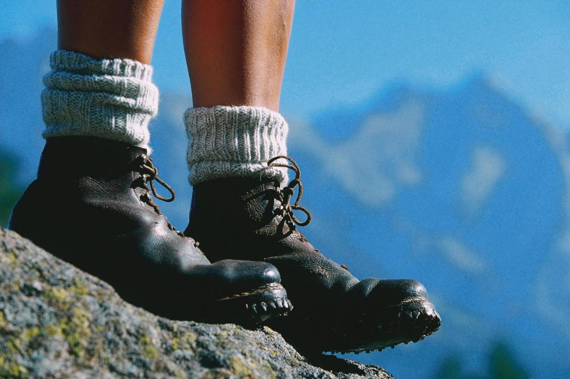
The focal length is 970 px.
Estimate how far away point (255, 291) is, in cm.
90.6
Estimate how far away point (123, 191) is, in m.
0.95
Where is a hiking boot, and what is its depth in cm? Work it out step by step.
Location: (136, 237)
Opposite edges: (38, 171), (266, 319)
Span in the image = sqrt((266 - 38)^2 + (319 - 171)^2) = 272 px
Physical span ≈ 25.9 cm
Distance = focal length * physical span / span in the image = 970 * 25.9 / 272 = 92.4 cm
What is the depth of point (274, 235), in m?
1.07
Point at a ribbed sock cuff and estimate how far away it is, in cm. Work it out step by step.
Location: (99, 98)
Opposite edges: (44, 90), (156, 108)
Span in the image = sqrt((156 - 44)^2 + (108 - 90)^2) = 113 px
Physical span ≈ 11.1 cm
Distance = focal length * physical span / span in the image = 970 * 11.1 / 113 = 95.3 cm
